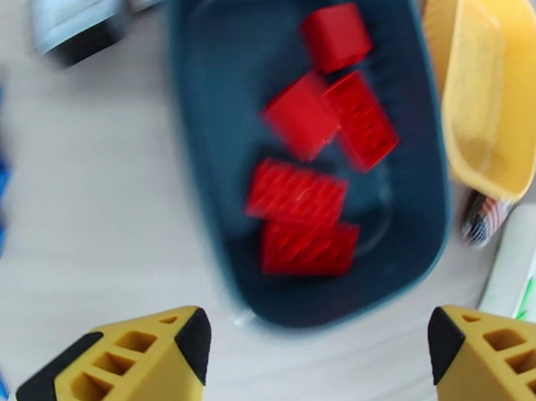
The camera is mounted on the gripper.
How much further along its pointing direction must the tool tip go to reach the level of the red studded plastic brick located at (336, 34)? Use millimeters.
165
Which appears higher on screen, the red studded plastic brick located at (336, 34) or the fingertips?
the red studded plastic brick located at (336, 34)
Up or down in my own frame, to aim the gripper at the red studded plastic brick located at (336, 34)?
up
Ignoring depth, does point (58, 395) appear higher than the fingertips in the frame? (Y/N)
N
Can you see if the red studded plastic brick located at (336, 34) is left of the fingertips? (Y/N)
N
